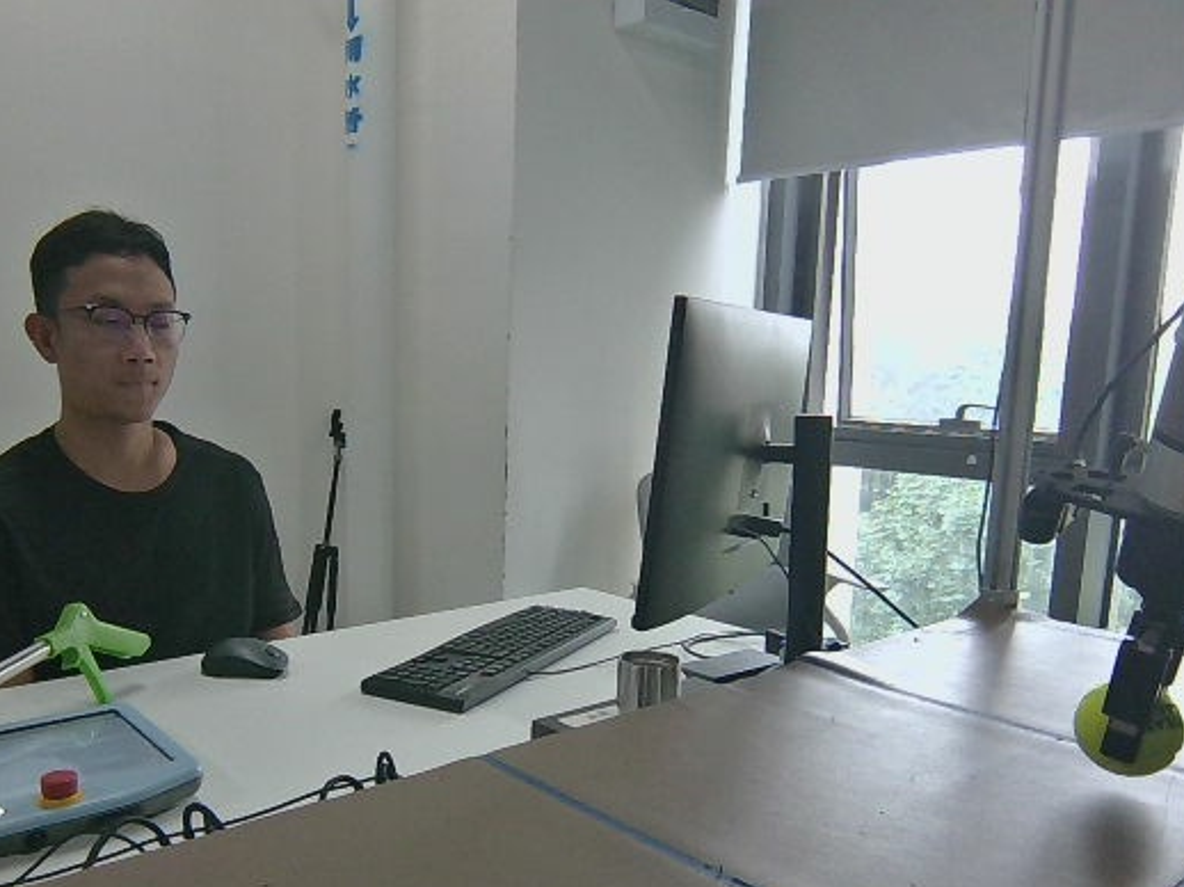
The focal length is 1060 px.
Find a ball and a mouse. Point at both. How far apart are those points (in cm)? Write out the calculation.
Ball: at (1160, 746), depth ≈ 70.6 cm
Mouse: at (250, 659), depth ≈ 129.1 cm
Difference in the image plane ≈ 73.6 cm
Depth difference = 129.1 - 70.6 = 58.5 cm
Total distance = sqrt(difference in the image plane^2 + depth difference^2) = sqrt(73.6^2 + 58.5^2) = 94.0 cm
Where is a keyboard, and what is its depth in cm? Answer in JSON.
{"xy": [490, 659], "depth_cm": 132.6}
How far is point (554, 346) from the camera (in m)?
2.479
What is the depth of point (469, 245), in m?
2.433
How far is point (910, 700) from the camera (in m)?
0.941
